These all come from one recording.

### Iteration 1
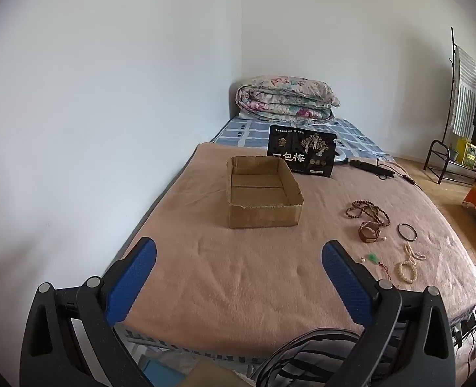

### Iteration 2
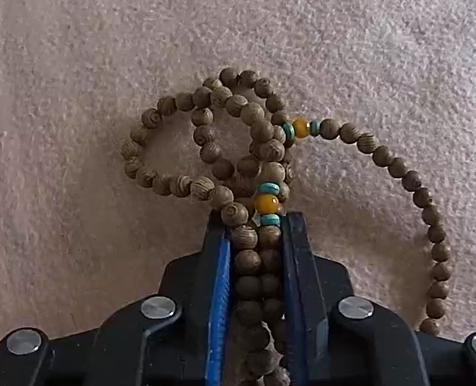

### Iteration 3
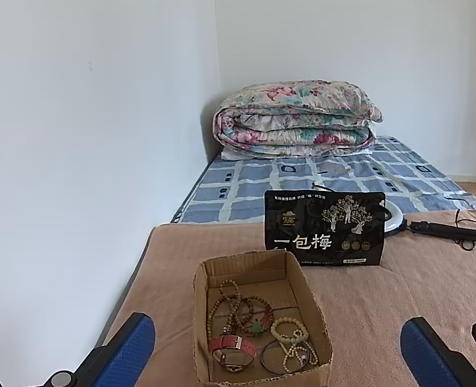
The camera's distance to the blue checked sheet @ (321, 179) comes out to 1037 mm.
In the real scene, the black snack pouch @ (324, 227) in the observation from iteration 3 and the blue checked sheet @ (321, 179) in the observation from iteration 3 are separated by 514 mm, point to point.
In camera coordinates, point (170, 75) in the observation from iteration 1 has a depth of 502 mm.
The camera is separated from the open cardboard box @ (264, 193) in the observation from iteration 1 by 563 mm.
